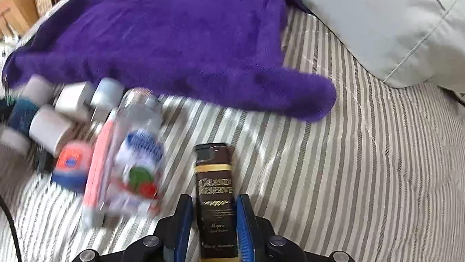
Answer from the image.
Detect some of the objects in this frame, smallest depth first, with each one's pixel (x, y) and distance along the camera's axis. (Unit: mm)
pink tube: [96, 173], 105 mm
clear plastic bottle: [134, 164], 110 mm

